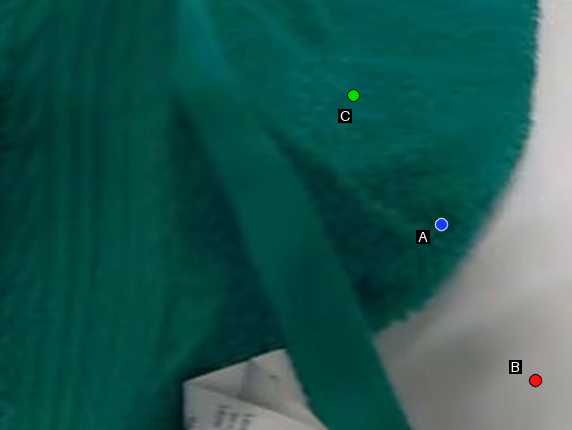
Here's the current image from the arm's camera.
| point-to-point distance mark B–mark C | 11.9cm |
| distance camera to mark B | 23.6cm |
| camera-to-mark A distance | 26.9cm |
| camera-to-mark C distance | 30.3cm |
